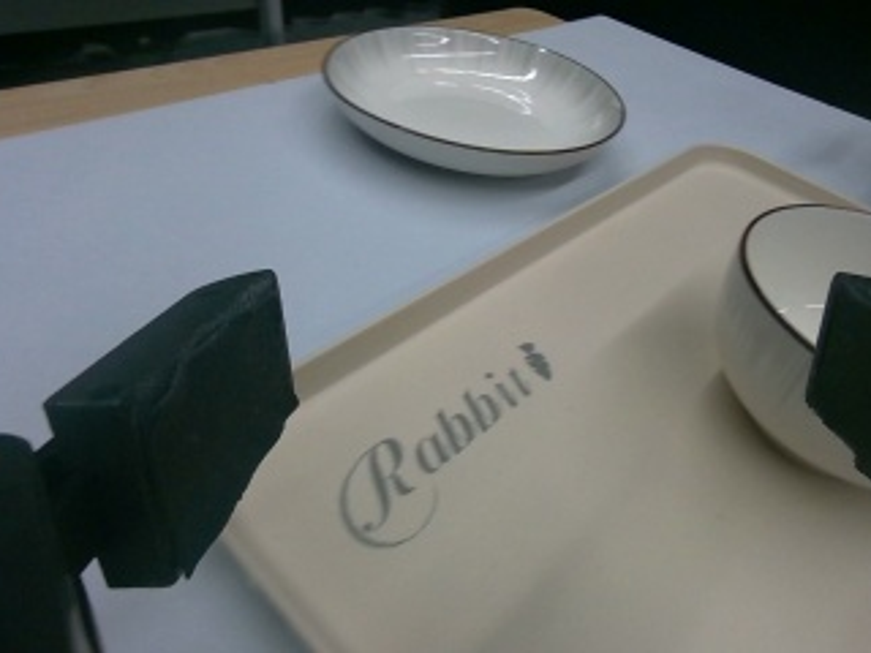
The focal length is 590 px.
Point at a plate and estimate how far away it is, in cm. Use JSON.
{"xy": [474, 93], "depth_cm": 40.8}
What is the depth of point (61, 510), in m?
0.06
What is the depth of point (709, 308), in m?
0.28
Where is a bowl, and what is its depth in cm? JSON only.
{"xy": [804, 273], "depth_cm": 23.1}
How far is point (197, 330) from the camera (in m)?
0.07
